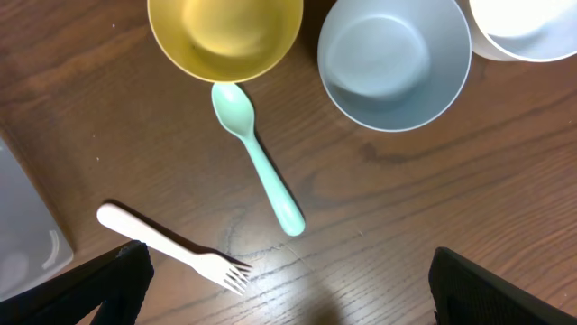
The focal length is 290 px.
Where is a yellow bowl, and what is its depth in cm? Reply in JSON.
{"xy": [225, 39], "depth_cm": 26.7}
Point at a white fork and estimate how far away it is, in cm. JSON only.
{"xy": [211, 265], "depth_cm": 28.7}
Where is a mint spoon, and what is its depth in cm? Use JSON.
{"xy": [231, 103], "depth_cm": 26.6}
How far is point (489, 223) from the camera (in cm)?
28.8
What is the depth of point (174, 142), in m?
0.278
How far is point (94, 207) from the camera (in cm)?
28.3
